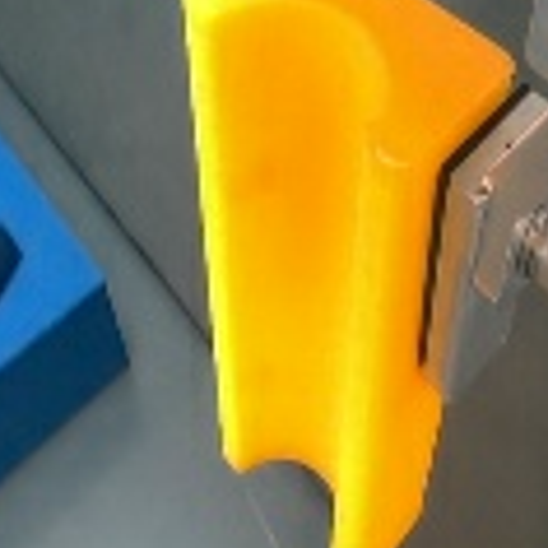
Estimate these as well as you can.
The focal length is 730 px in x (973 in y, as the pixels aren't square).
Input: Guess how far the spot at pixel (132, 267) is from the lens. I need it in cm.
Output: 40.6
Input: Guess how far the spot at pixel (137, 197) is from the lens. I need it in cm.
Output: 40.6
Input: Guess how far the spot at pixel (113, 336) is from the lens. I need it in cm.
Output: 35.7
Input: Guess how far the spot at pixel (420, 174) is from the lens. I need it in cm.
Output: 10.7
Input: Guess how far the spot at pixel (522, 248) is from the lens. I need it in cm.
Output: 10.8
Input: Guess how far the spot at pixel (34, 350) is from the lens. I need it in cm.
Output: 32.6
